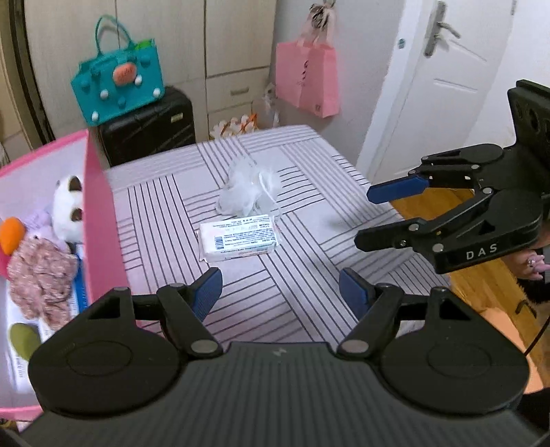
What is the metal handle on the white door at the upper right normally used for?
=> opening and closing the door
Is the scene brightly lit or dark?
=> brightly lit
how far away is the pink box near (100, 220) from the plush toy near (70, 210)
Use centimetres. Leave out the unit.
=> 6.1
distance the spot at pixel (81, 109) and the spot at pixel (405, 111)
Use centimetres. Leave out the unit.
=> 111.4
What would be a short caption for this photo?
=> Black grippers over a tiled tabletop
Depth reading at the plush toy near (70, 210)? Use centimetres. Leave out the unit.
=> 21.9
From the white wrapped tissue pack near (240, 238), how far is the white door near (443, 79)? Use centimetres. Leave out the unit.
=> 102.8
